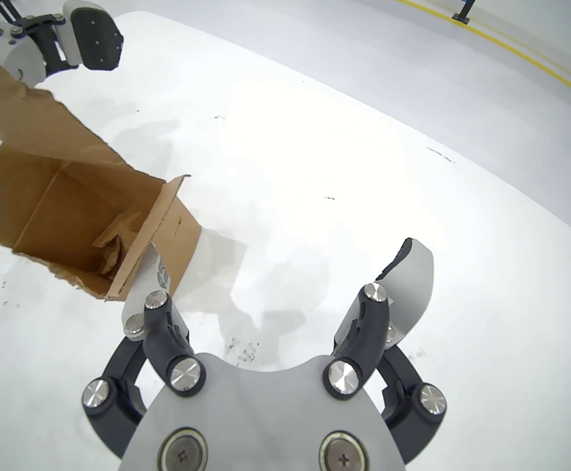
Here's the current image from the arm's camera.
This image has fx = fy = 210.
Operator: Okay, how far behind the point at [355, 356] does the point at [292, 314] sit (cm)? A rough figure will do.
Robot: In this image, the point at [292, 314] is behind the point at [355, 356] by roughly 13cm.
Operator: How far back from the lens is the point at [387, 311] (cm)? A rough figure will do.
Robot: By my estimate, the point at [387, 311] is 7cm from the camera.
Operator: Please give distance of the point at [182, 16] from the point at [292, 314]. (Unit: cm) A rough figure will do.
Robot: The direct distance between the point at [182, 16] and the point at [292, 314] works out to 239cm.
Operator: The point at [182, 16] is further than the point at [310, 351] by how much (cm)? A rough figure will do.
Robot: The point at [182, 16] is farther from the camera than the point at [310, 351] by 140cm.
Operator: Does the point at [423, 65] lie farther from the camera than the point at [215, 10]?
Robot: No.
